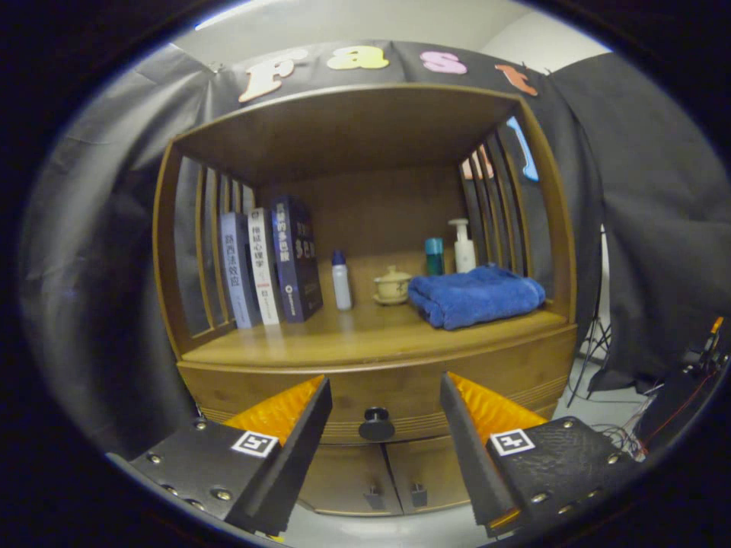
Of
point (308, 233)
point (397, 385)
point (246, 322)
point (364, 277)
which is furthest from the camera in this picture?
point (364, 277)

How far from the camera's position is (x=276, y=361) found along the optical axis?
26.0 cm

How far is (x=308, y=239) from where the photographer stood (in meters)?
0.55

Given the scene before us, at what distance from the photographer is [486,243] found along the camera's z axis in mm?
487

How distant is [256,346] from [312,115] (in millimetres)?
405

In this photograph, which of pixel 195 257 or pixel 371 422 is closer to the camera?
pixel 371 422

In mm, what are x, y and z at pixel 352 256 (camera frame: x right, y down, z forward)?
(-33, -47, 599)

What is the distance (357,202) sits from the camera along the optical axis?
1.937 feet

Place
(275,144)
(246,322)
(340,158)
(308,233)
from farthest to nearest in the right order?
1. (308,233)
2. (340,158)
3. (246,322)
4. (275,144)

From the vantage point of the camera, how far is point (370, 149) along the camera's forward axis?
0.46 meters

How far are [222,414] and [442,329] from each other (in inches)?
13.52

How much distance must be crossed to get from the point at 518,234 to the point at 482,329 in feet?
0.68

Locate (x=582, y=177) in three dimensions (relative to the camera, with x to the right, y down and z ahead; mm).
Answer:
(835, -459, 622)

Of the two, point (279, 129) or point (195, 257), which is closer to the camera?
point (279, 129)

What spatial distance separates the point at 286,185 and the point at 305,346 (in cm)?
48.5

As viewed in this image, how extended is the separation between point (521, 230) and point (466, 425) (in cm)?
36.4

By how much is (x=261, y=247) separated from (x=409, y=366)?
0.35 meters

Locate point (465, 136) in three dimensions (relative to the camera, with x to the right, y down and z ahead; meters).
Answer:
(0.190, -0.320, 0.398)

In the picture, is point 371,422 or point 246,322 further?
point 246,322

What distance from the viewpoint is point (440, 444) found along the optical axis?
0.24 metres

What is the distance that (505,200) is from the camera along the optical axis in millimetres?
374

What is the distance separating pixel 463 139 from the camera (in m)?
0.41

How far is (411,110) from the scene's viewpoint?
0.32 m
